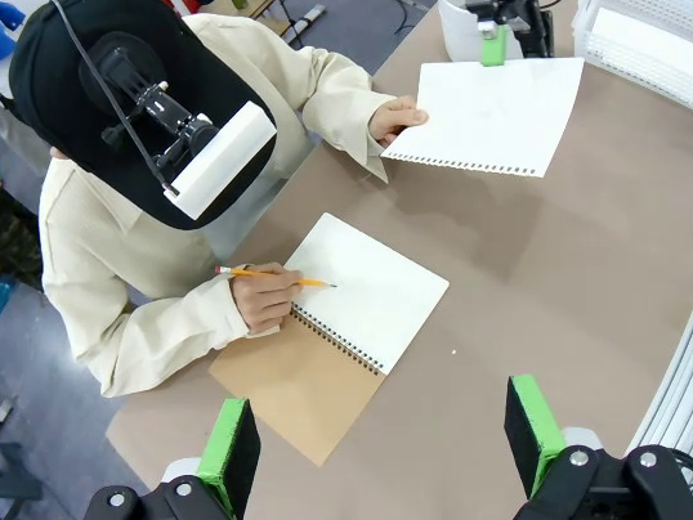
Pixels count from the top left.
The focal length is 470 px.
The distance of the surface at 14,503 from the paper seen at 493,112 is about 213.2cm.
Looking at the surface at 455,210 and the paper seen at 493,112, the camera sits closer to the paper seen at 493,112.
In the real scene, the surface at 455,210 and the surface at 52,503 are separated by 186.2cm, point to point.
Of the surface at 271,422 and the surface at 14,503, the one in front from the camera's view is the surface at 271,422.
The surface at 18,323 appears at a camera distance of 178.4cm.
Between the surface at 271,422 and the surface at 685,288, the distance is 56.3cm.
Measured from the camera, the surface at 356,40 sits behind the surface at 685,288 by 148.9cm.
